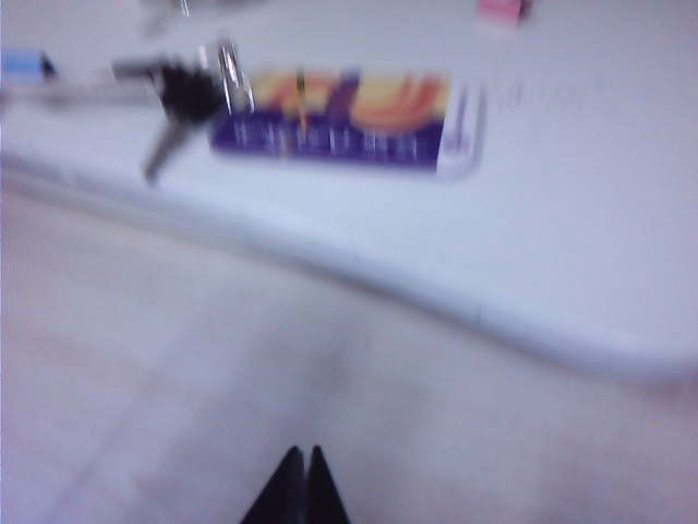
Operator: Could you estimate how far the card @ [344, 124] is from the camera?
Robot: 212 millimetres
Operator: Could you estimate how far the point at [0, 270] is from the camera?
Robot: 254 millimetres
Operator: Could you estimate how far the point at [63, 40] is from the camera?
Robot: 297 millimetres
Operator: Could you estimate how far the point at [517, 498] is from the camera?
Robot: 169 millimetres
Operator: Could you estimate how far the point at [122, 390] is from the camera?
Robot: 205 millimetres
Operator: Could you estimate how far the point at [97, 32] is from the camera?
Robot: 301 millimetres
